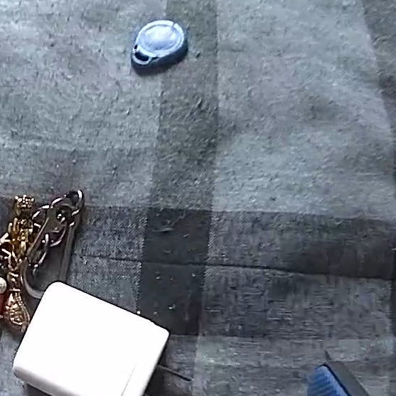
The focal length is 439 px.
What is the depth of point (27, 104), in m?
0.205
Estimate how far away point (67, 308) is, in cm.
16.4
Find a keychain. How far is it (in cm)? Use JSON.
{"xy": [28, 251], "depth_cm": 18.6}
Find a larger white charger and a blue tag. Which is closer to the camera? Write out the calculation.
Larger white charger: pixel (92, 352), depth ~ 15.8 cm
Blue tag: pixel (159, 46), depth ~ 20.5 cm
Depths: 15.8 < 20.5
Closer to the camera: larger white charger
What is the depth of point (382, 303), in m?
0.170
